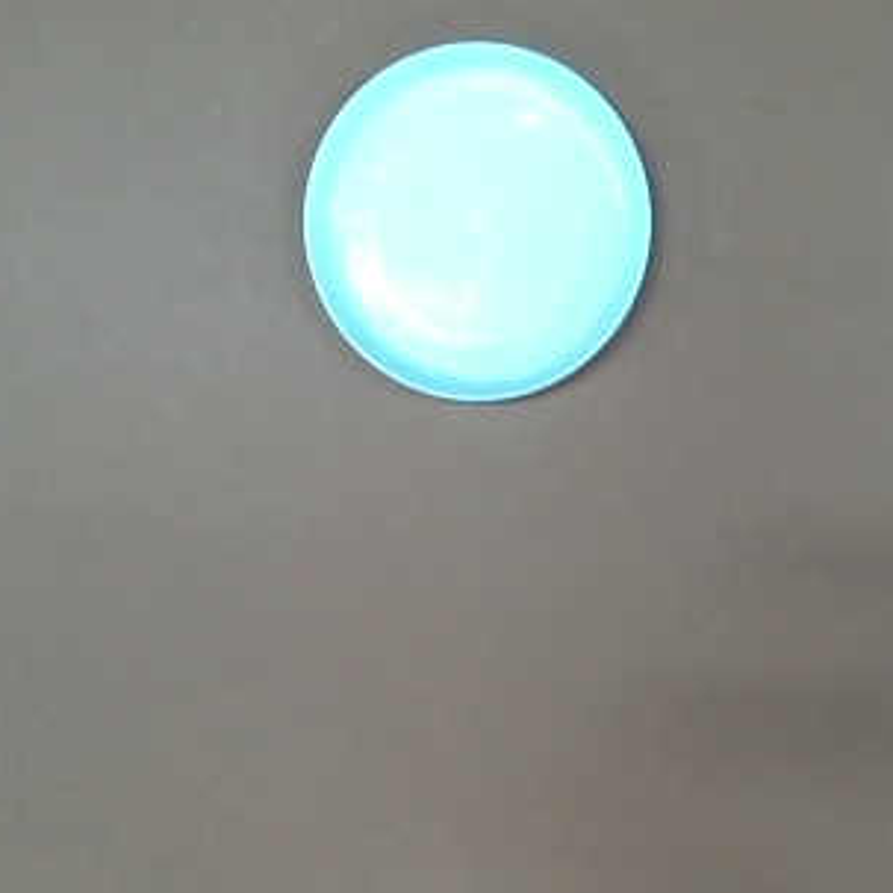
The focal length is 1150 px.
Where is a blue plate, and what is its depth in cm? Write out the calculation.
Pixel: (475, 210)
Edges: (477, 42), (477, 399)
Apparent size = 399 - 42 = 357 px
Physical size ~ 18.5 cm
Depth = focal length * physical size / apparent size = 1150 * 18.5 / 357 = 59.6 cm
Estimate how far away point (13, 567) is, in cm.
66.1
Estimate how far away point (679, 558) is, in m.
0.650
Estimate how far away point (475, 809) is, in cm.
67.7
